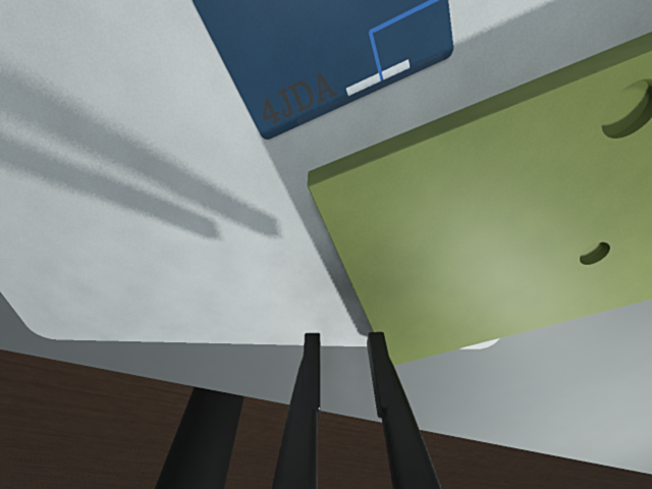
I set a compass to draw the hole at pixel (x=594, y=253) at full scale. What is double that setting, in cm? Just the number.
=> 1.4
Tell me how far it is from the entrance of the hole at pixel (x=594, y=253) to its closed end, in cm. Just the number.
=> 0.4
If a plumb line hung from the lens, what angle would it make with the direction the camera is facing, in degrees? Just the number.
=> 33
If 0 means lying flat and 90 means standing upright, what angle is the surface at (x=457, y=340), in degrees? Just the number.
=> 0
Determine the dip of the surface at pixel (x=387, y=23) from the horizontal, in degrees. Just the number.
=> 0
